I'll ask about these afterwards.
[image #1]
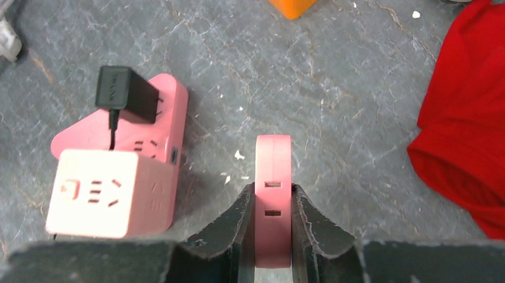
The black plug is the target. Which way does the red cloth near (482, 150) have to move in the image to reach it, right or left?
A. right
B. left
B.
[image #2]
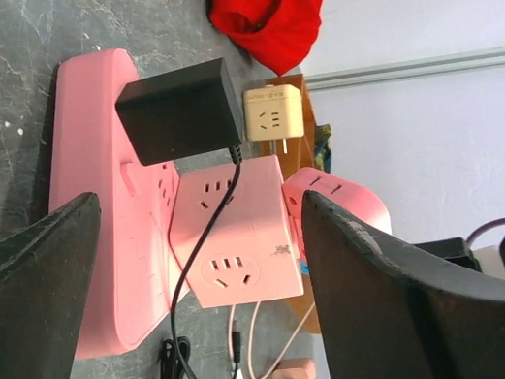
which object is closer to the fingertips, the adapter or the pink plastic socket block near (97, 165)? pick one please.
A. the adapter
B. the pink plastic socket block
B.
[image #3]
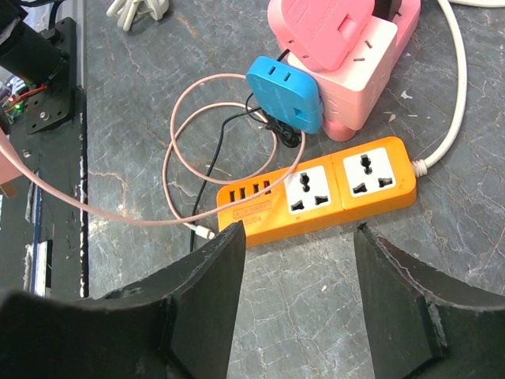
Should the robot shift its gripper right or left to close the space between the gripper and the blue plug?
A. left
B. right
A.
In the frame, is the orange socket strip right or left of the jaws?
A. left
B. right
B.
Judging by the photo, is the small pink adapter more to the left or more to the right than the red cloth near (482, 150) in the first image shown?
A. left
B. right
A.
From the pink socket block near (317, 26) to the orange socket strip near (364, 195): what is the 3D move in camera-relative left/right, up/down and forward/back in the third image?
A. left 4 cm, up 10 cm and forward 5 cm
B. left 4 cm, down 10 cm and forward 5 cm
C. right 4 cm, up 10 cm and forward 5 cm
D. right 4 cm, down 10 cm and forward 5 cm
D.
